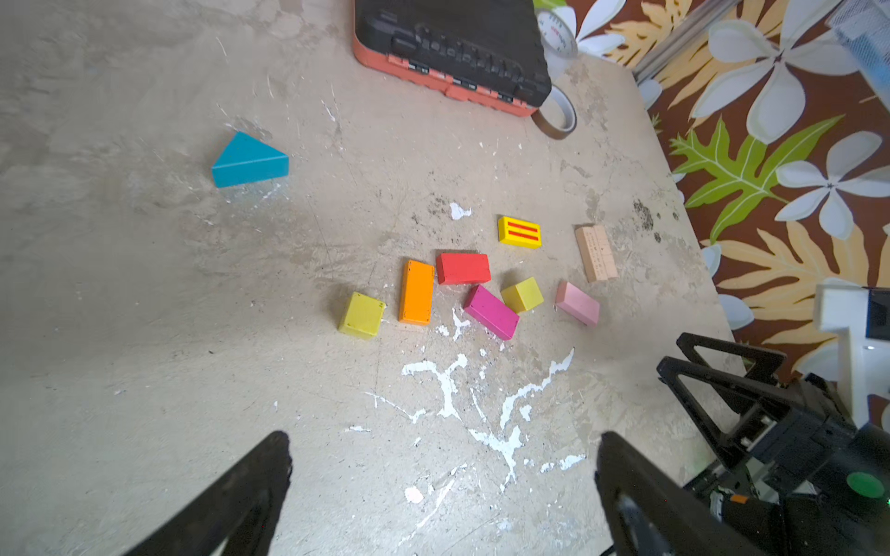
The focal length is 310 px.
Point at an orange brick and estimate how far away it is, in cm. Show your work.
Position in the image: (415, 311)
Opposite edges: (414, 323), (420, 263)
Apparent size = sqrt((420 - 414)^2 + (323 - 263)^2) = 60 px
Real size ≈ 5.8 cm
Distance = focal length * real size / apparent size = 310 * 5.8 / 60 = 30.0 cm
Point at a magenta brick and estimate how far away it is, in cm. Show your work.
Position in the image: (483, 306)
Opposite edges: (469, 295), (515, 330)
Apparent size = sqrt((515 - 469)^2 + (330 - 295)^2) = 58 px
Real size ≈ 6.5 cm
Distance = focal length * real size / apparent size = 310 * 6.5 / 58 = 34.7 cm
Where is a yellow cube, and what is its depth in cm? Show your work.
Position in the image: (363, 317)
Opposite edges: (347, 311), (380, 323)
Apparent size = sqrt((380 - 347)^2 + (323 - 311)^2) = 35 px
Real size ≈ 2.9 cm
Distance = focal length * real size / apparent size = 310 * 2.9 / 35 = 25.7 cm
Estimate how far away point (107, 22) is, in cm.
26.6
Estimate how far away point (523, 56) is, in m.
0.424
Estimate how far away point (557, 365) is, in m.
0.380
